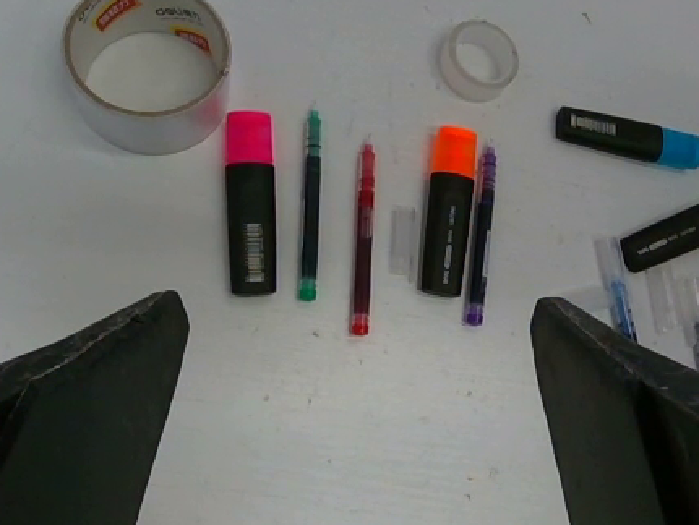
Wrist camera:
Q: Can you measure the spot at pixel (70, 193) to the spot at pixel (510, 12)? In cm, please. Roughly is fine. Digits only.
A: 31
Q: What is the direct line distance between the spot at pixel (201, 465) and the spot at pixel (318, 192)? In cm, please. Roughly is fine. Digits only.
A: 16
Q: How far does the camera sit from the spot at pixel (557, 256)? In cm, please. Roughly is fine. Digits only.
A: 40
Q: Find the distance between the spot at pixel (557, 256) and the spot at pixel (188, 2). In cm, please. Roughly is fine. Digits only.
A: 27
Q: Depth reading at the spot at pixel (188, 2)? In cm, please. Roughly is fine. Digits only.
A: 35
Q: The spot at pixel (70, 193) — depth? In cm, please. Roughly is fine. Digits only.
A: 35
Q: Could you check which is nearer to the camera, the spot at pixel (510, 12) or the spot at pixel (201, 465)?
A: spot at pixel (201, 465)
